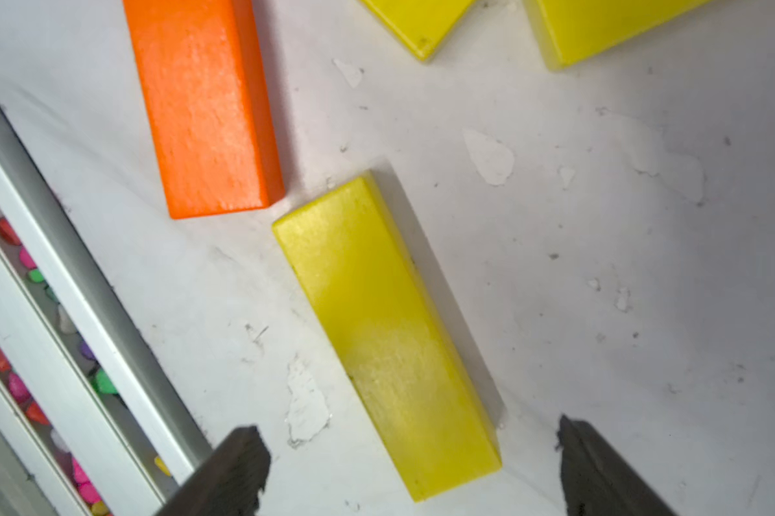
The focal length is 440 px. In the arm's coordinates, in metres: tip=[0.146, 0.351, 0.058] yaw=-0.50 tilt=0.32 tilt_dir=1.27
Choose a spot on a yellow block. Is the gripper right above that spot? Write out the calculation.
Yellow block: pixel (384, 332)
Where the gripper would land: (416, 374)
Gap right in the image: about -0.009 m
Gap up in the image: about 0.011 m
Image right, in the arm's axes = (cos(yaw), sin(yaw)) = (cos(-0.50), sin(-0.50)) = (0.878, -0.479)
Image up, in the arm's axes = (-sin(yaw), cos(yaw)) = (0.479, 0.878)
Move = gap right * image right + gap up * image up = -0.009 * (0.878, -0.479) + 0.011 * (0.479, 0.878) = (-0.003, 0.014) m
Goal = tip + move = (0.146, 0.351) + (-0.003, 0.014) = (0.143, 0.365) m
Distance to move = sqrt((-0.003)^2 + 0.014^2) = 0.014 m
Lined up (within 0.02 m)? 0.014 < 0.02, so yes
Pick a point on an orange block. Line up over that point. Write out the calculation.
Orange block: pixel (189, 21)
Where the gripper would land: (416, 374)
Gap right in the image: about -0.061 m
Gap up in the image: about 0.090 m
Image right, in the arm's axes = (cos(yaw), sin(yaw)) = (cos(-0.50), sin(-0.50)) = (0.878, -0.479)
Image up, in the arm's axes = (-sin(yaw), cos(yaw)) = (0.479, 0.878)
Move = gap right * image right + gap up * image up = -0.061 * (0.878, -0.479) + 0.090 * (0.479, 0.878) = (-0.010, 0.108) m
Goal = tip + move = (0.146, 0.351) + (-0.010, 0.108) = (0.136, 0.459) m
Distance to move = sqrt((-0.010)^2 + 0.108^2) = 0.108 m
Lined up before moving (within 0.02 m)? 0.108 >= 0.02, so no
